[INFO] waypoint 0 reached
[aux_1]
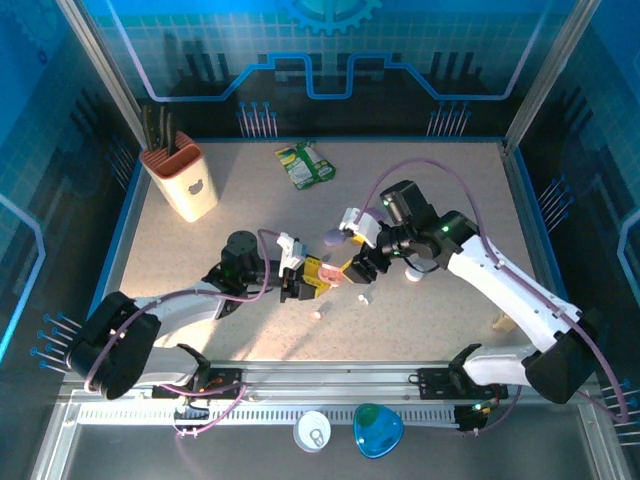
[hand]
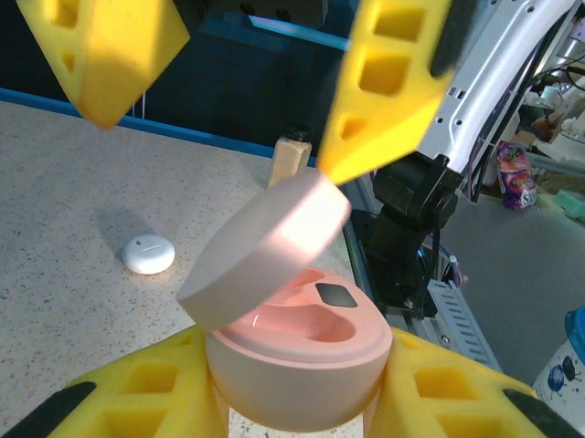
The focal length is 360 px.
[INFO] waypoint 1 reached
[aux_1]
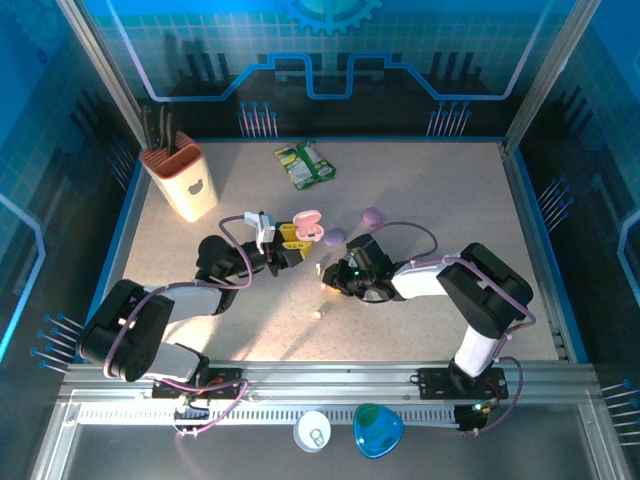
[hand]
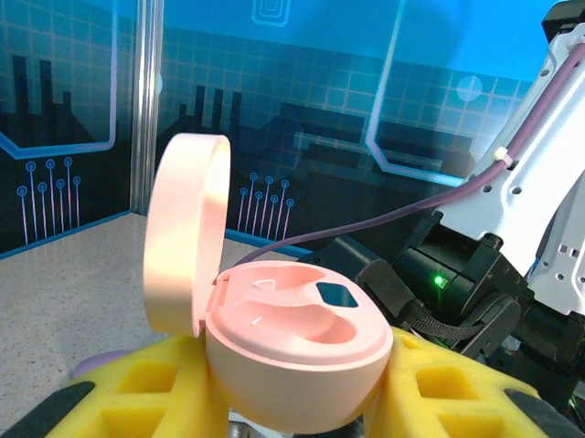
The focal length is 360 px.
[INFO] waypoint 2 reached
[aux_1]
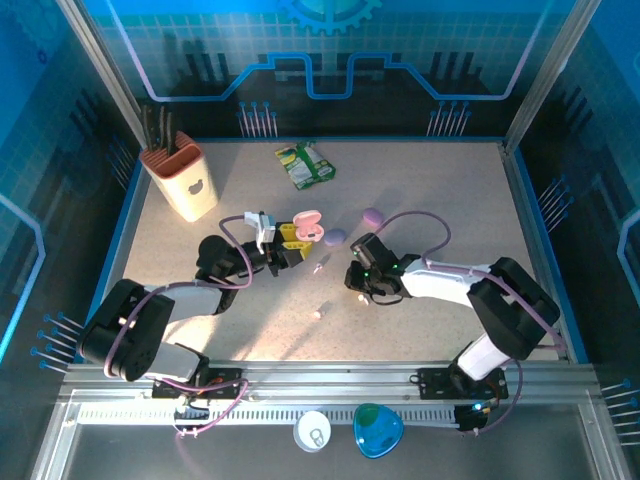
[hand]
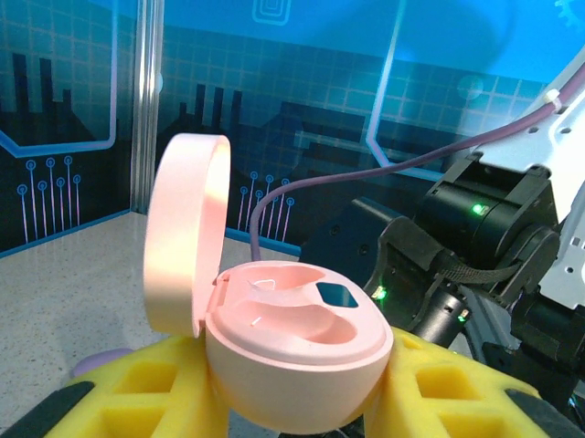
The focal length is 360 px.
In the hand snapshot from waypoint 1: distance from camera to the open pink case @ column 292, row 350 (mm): 59
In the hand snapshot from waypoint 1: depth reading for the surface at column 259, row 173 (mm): 784
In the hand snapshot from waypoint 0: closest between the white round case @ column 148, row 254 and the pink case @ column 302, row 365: pink case
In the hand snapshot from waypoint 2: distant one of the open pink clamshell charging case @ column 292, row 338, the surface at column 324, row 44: surface at column 324, row 44
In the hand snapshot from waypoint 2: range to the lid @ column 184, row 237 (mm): 60
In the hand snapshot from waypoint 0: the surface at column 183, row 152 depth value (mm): 582
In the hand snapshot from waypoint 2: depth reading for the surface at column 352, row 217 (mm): 200
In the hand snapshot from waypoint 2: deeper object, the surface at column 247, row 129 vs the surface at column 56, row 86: surface at column 247, row 129
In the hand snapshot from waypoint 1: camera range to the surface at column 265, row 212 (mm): 805
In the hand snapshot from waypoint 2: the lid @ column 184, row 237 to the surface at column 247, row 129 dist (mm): 736
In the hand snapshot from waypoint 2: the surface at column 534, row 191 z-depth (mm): 213
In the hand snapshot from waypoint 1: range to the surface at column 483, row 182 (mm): 247
